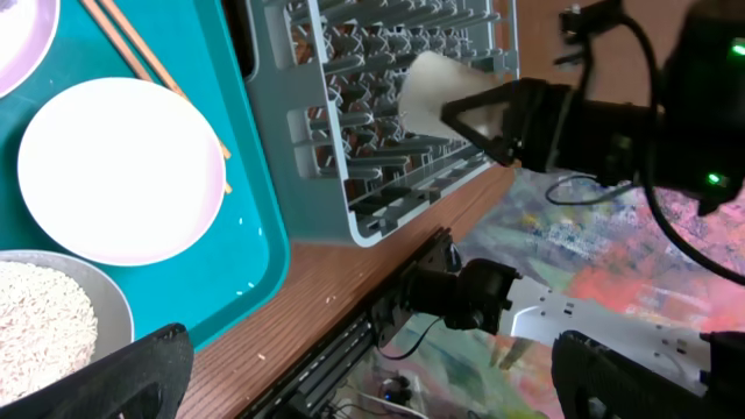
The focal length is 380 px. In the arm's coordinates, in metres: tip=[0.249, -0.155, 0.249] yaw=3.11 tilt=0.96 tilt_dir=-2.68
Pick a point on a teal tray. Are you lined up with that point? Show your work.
Teal tray: pixel (200, 290)
Where the gripper would land, going straight down: (95, 248)
Gap right in the picture ≈ 0.089 m
Gap up in the picture ≈ -0.051 m
Picture right, in the arm's axes = (cos(yaw), sin(yaw)) = (cos(3.11), sin(3.11)) = (-1.000, 0.032)
Picture up, in the arm's axes = (-sin(yaw), cos(yaw)) = (-0.032, -1.000)
Move = gap right × picture right + gap up × picture up = 0.089 × (-1.000, 0.032) + (-0.051) × (-0.032, -1.000) = (-0.087, 0.054) m
New position = tip + move = (0.249, -0.155) + (-0.087, 0.054) = (0.162, -0.101) m
Length of the move = √((-0.087)² + 0.054²) = 0.102 m
Lined up (within 0.02 m)? 0.102 ≥ 0.02, so no
